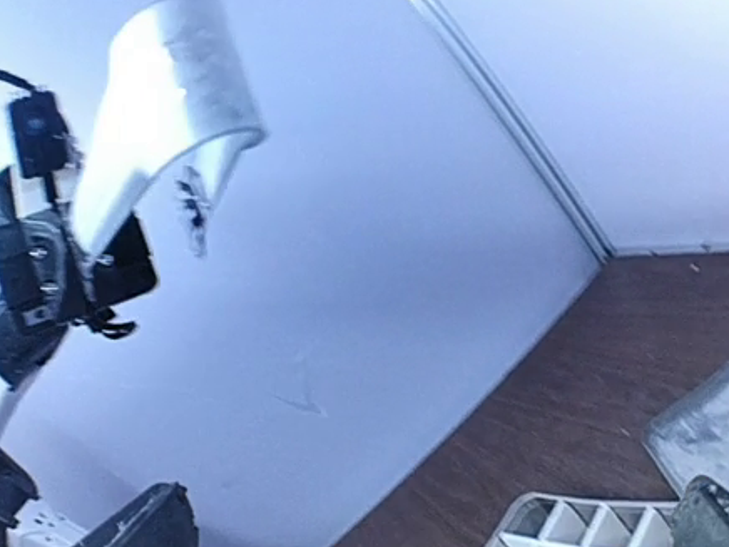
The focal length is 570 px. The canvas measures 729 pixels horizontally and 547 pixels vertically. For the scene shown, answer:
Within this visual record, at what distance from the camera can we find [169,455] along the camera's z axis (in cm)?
71.2

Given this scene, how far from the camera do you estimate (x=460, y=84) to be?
839 mm

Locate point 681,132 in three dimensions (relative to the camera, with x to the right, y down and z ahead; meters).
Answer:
(0.387, -0.167, 0.603)

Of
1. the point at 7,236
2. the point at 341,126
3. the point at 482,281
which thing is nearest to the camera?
the point at 7,236

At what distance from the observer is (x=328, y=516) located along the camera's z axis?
0.77m

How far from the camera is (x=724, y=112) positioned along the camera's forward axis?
0.53m

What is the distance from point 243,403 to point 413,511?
26.2 centimetres

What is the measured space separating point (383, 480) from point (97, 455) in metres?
0.40

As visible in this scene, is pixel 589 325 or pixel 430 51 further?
pixel 430 51

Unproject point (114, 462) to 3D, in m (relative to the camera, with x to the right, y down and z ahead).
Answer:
(-0.338, 0.257, 0.691)

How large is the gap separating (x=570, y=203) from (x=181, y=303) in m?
0.61

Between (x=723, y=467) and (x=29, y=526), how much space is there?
0.65 metres

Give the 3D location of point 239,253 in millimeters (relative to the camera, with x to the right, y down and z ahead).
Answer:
(-165, -25, 742)

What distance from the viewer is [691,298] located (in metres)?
0.61

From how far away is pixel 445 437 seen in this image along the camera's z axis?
2.504ft

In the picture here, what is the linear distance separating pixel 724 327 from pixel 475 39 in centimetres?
55.2

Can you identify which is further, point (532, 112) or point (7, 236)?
point (532, 112)

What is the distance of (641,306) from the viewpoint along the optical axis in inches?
26.79

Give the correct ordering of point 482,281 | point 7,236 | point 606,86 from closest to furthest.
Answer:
point 7,236 → point 606,86 → point 482,281

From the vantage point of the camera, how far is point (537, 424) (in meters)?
0.64

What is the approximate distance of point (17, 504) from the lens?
19.11 inches

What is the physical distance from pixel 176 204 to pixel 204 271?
95 millimetres
